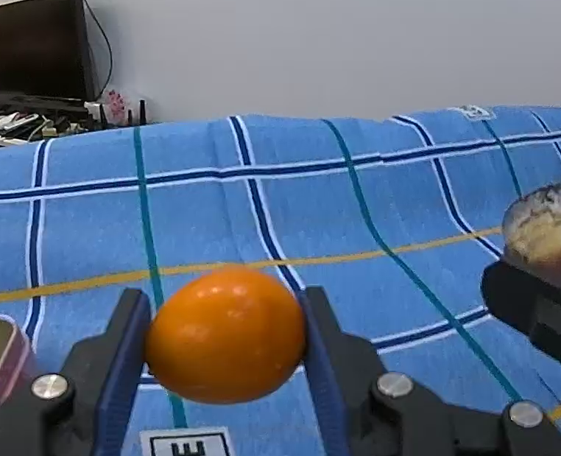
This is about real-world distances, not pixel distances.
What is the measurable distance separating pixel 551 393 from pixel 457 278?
4.10 inches

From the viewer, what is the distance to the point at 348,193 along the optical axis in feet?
1.086

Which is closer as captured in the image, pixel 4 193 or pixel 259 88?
pixel 4 193

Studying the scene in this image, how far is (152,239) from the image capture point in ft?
0.941

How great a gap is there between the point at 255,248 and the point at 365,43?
1098mm

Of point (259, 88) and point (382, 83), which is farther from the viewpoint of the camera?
point (259, 88)

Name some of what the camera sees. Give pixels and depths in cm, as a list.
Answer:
- cloth [235, 198]: 31.4 cm

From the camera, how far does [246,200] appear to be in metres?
0.316

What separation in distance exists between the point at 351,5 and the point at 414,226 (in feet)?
3.482

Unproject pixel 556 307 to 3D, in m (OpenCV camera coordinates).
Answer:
(0.070, 0.021, 0.097)

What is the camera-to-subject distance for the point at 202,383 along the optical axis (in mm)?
100

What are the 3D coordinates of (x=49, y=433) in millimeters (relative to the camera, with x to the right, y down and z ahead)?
(-40, 38, 67)

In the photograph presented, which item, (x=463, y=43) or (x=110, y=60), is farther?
(x=110, y=60)

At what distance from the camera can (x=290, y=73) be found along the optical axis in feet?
4.423

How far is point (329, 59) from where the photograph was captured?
127.9 cm

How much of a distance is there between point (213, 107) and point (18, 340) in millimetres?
1432

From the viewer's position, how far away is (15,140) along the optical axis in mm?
1479

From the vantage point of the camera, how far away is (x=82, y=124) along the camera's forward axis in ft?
4.914
